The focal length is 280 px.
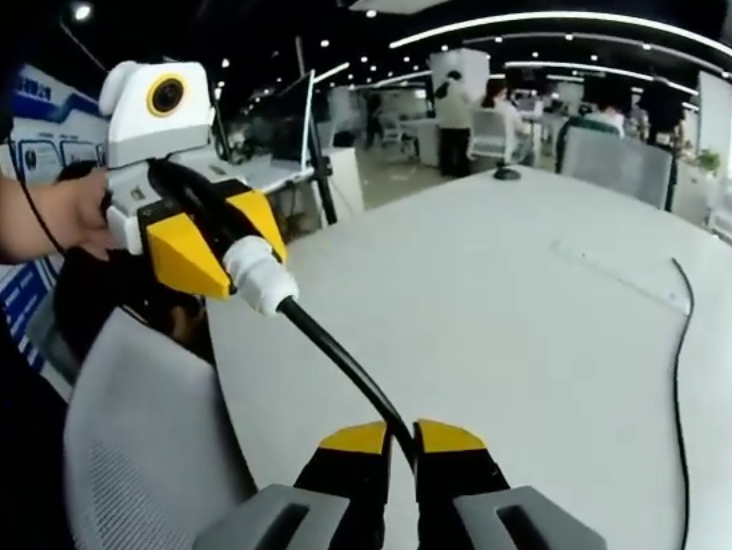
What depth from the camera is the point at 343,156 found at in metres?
1.874

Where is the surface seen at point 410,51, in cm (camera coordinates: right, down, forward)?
(77.5, -466.5, 447.1)

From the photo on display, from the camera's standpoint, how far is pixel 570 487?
0.139 metres

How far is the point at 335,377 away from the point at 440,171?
12.523 ft

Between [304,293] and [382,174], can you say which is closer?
[304,293]

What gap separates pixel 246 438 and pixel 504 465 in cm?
26.3

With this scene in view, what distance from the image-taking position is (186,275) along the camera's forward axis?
10.2cm

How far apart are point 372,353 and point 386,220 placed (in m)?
0.405

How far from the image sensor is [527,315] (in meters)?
0.327

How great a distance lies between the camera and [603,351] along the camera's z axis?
0.242 meters

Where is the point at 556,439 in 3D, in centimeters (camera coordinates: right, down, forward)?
(17.3, 15.3, 18.4)

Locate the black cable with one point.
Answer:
(352, 367)

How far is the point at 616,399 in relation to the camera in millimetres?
187

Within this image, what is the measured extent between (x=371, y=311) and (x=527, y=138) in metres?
3.094

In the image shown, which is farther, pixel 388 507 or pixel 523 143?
pixel 523 143

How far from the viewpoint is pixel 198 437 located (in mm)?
247

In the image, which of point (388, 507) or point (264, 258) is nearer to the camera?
point (264, 258)

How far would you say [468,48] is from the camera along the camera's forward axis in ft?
13.179
